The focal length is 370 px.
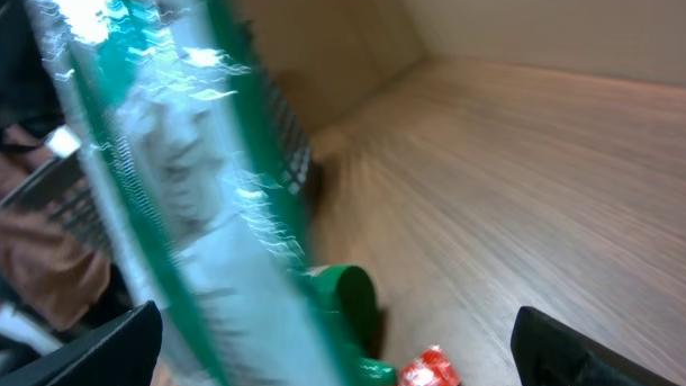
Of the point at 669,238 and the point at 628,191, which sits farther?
the point at 628,191

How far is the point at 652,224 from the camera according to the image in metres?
0.254

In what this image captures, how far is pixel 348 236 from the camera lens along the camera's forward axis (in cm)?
45.8

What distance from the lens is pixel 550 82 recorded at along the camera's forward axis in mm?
456

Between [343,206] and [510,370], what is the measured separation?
1.055 feet

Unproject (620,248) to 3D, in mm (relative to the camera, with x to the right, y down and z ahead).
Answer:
(193, 38, 255)

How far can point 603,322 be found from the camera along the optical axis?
0.227m

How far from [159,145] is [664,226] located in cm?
31.0

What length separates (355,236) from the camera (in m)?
0.448

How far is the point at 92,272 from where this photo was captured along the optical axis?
116.4 cm

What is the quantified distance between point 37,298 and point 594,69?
1500mm

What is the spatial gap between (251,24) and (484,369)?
784mm

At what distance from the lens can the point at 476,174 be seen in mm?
406

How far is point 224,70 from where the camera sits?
8.8 centimetres

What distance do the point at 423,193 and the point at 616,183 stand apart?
0.190 metres

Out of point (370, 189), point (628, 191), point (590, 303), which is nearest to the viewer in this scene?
point (590, 303)

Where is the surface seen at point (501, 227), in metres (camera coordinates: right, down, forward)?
(0.142, 0.031, 0.329)

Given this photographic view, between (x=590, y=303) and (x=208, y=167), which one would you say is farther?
(x=590, y=303)

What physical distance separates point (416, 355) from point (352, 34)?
718 mm

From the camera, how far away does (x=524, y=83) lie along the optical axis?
49.2 cm

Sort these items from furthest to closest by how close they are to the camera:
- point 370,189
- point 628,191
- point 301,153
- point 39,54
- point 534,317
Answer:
1. point 301,153
2. point 370,189
3. point 628,191
4. point 39,54
5. point 534,317

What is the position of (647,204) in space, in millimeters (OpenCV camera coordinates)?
(222, 8, 267)

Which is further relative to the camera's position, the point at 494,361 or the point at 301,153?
the point at 301,153
